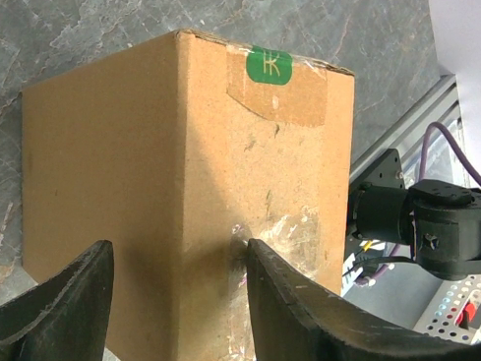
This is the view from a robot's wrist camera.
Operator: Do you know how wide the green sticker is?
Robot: 1.2cm.
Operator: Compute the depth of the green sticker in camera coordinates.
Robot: 14.5cm.
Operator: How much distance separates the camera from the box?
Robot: 12.9cm.
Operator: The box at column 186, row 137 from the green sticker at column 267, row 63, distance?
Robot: 4.2cm.
